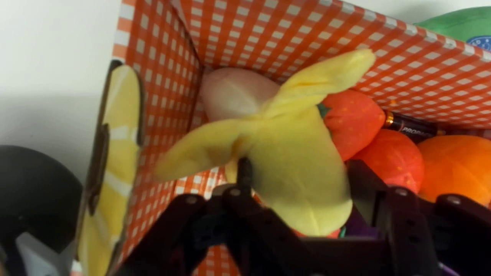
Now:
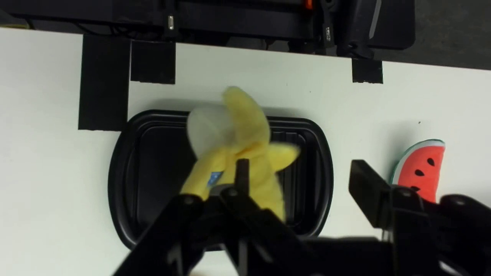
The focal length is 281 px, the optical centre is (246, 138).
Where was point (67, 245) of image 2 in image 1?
out of view
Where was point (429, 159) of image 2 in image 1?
out of view
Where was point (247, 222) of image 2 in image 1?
on the gripper
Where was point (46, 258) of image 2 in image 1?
out of view
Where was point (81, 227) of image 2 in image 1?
out of view
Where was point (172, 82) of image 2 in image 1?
out of view
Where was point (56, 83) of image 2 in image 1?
out of view
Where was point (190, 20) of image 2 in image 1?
out of view
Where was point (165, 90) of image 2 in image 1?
out of view
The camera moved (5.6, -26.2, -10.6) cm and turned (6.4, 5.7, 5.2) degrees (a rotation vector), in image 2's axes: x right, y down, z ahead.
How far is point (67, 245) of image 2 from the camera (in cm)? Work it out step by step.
Same point in image 1: out of view, so can't triangulate
Depth ≈ 30.3 cm
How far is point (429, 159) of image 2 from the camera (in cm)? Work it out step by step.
Same point in image 1: out of view, so can't triangulate
Depth ≈ 36.3 cm
